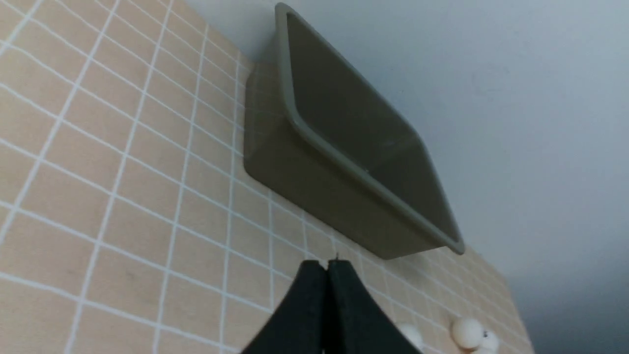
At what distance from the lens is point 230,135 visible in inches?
17.39

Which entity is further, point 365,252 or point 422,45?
point 422,45

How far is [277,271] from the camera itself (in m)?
0.38

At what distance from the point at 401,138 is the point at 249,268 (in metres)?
0.37

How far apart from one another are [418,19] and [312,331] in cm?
55.0

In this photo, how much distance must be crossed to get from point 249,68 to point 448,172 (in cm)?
37.8

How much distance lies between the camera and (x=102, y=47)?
0.36 m

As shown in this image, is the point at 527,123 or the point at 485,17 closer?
the point at 485,17

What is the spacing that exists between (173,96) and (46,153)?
149mm

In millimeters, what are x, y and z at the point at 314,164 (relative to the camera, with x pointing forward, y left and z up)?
(399, 2, 16)

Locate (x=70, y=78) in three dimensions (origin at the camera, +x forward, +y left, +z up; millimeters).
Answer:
(319, 177, 74)

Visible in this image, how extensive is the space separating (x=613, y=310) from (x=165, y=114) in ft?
3.87

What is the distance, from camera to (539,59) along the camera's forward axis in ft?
2.00

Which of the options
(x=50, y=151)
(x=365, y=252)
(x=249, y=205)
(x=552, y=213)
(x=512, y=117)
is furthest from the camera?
(x=552, y=213)

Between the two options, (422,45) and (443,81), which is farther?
(443,81)

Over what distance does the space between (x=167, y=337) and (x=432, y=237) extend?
307mm

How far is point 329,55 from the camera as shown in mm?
544

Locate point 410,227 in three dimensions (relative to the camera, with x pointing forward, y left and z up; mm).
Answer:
(471, -99, -48)

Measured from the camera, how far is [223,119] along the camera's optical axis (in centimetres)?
44.9

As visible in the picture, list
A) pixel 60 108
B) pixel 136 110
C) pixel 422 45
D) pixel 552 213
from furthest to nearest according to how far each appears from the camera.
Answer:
1. pixel 552 213
2. pixel 422 45
3. pixel 136 110
4. pixel 60 108

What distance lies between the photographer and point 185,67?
44.6 centimetres

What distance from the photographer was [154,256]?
0.29 metres

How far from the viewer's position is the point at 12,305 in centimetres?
21.1
